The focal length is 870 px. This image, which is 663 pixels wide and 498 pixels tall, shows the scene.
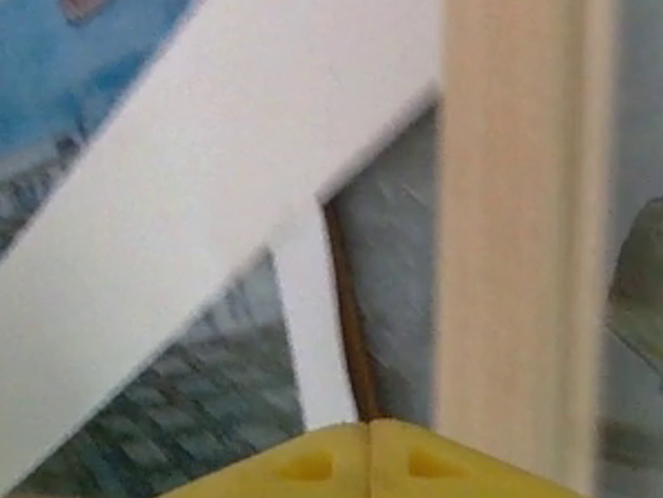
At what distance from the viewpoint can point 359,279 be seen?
17.7 centimetres

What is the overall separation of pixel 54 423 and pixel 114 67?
3.94 inches

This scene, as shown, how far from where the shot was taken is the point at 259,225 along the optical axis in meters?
0.186

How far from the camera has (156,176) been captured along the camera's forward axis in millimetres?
202

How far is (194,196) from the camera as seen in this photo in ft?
0.642

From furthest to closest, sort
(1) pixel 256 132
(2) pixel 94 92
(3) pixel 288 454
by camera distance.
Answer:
(2) pixel 94 92, (1) pixel 256 132, (3) pixel 288 454

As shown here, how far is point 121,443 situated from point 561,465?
0.398 ft

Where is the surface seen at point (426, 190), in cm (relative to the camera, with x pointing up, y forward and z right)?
(1.1, 16.4, 1.8)

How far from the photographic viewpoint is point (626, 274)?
0.471ft

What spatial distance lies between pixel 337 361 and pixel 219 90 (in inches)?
2.45

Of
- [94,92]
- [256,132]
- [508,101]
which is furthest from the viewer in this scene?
[94,92]

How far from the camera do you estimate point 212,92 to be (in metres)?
0.187

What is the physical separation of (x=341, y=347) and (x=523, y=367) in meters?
0.047

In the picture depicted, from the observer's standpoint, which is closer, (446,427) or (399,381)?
(446,427)

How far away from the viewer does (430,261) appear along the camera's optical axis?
16.6cm

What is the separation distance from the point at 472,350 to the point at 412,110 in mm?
46

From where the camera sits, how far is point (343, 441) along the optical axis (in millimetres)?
88

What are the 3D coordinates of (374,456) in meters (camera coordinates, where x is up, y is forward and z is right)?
(-0.019, 0.085, 0.004)

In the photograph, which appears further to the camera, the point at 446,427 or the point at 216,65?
the point at 216,65

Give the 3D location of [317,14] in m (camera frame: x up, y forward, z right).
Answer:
(0.047, 0.169, -0.003)

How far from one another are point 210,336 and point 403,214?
0.193ft

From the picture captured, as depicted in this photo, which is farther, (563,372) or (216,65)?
(216,65)

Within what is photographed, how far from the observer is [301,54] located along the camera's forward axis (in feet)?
0.565
